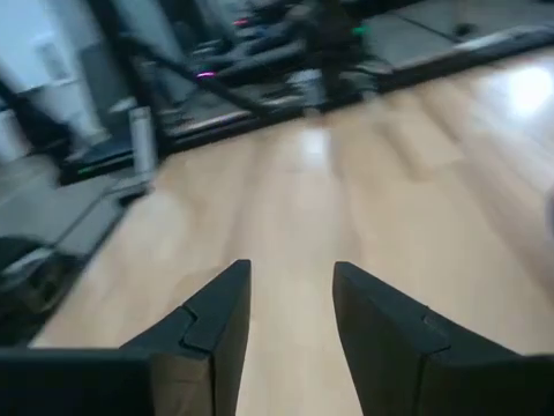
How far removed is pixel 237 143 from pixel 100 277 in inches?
14.14

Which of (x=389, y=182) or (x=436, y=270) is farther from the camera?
(x=389, y=182)

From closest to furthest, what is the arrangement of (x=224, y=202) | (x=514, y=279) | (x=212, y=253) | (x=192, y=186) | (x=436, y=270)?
(x=514, y=279), (x=436, y=270), (x=212, y=253), (x=224, y=202), (x=192, y=186)

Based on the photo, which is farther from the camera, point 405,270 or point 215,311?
point 405,270

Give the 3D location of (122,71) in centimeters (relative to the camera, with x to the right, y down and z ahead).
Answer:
(-28.3, -25.1, 67.7)

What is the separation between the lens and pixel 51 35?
3.61m

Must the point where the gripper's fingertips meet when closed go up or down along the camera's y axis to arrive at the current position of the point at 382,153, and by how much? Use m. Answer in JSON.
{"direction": "up", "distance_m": 0.089}

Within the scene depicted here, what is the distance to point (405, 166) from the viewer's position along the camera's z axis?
44.0 centimetres

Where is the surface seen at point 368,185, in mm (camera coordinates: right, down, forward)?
(104, -25, 429)

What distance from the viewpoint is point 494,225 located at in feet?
1.03

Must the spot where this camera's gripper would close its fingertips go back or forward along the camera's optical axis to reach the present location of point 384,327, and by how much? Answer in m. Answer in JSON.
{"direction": "back", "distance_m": 0.037}

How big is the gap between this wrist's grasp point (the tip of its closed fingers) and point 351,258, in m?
0.23

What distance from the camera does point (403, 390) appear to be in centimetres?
6.6

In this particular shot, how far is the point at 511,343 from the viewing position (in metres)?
0.23

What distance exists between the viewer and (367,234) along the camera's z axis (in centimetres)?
35.6

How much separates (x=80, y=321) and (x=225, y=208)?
0.21 metres

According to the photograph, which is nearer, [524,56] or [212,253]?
[212,253]

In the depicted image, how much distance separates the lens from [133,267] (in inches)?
16.87

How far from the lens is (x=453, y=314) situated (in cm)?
25.4

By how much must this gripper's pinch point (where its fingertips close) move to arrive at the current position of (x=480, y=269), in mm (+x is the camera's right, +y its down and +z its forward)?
(144, 26, 170)

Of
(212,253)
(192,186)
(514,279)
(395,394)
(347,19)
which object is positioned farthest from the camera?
(347,19)

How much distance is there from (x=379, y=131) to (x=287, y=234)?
24.8cm

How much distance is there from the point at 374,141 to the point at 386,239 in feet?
0.73

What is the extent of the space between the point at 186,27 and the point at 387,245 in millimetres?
3780

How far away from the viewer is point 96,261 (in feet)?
1.54

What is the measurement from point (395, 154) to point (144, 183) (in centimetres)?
42.6

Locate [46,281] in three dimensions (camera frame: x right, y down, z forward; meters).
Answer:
(-0.250, 0.080, 0.395)
